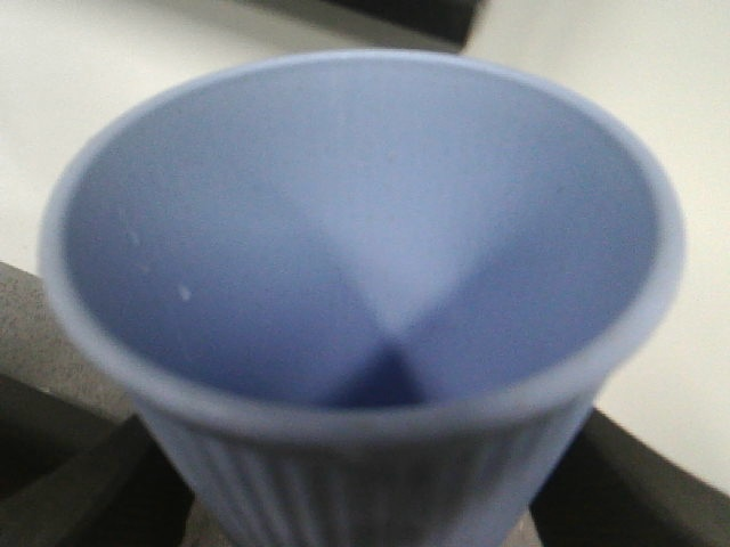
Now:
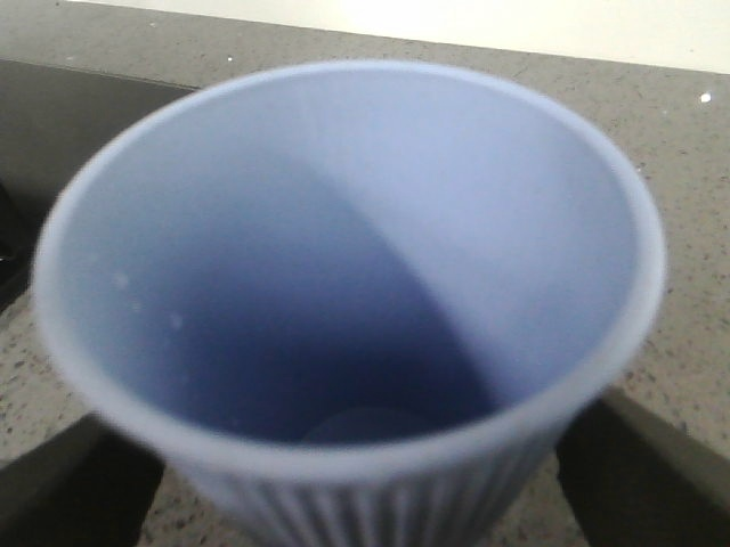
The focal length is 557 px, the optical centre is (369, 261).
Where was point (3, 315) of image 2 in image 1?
out of view
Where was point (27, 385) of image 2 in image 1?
out of view
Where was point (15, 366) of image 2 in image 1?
out of view
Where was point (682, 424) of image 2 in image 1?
out of view
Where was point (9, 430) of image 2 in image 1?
out of view
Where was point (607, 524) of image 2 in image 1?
on the gripper
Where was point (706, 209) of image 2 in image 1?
out of view
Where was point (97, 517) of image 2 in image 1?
on the gripper
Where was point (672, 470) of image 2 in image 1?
on the gripper
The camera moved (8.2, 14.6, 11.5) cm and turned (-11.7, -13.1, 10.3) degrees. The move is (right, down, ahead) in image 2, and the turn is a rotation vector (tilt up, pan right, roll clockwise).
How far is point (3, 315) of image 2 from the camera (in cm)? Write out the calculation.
Match in image 1: out of view, so can't triangulate
Depth ≈ 21.6 cm
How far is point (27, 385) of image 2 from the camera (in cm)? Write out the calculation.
Match in image 1: out of view, so can't triangulate
Depth ≈ 19.2 cm
